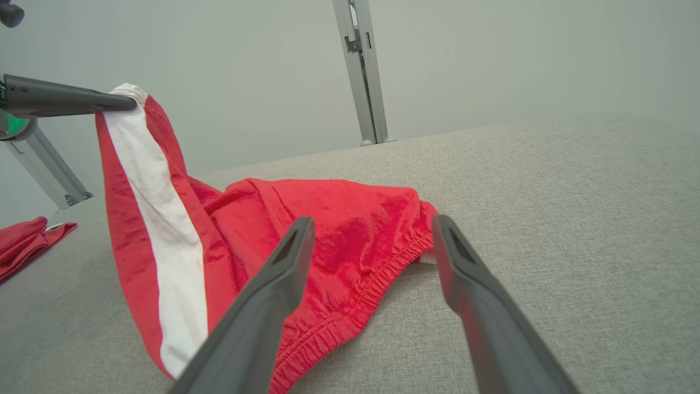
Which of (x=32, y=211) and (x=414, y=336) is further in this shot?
(x=32, y=211)

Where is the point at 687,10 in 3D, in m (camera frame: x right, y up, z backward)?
(0.739, 0.411, -0.579)

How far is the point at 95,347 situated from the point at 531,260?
1.205 feet

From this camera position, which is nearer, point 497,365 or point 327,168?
point 497,365

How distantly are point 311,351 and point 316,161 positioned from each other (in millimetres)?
333

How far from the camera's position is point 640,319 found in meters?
0.17

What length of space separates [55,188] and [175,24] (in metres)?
0.66

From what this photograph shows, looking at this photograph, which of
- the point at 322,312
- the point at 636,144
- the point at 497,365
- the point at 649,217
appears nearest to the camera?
the point at 497,365

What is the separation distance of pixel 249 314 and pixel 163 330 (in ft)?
0.57

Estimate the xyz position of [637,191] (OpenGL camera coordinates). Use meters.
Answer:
(0.269, 0.005, -0.261)

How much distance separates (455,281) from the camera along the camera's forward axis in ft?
0.27

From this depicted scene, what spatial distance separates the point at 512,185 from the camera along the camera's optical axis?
0.31 m

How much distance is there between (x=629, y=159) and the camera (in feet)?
1.01

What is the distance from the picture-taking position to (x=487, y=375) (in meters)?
0.06

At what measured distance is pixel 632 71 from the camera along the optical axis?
0.67 meters

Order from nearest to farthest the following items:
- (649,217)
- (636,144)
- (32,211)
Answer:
1. (649,217)
2. (636,144)
3. (32,211)

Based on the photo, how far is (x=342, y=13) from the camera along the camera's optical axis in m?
0.69

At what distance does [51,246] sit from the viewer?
1.391ft

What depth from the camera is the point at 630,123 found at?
385 mm

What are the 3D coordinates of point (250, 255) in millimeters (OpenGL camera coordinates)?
(-75, -45, -229)

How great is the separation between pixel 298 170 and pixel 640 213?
0.39 metres

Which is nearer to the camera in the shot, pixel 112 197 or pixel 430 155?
pixel 112 197

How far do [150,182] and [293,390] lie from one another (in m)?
0.20
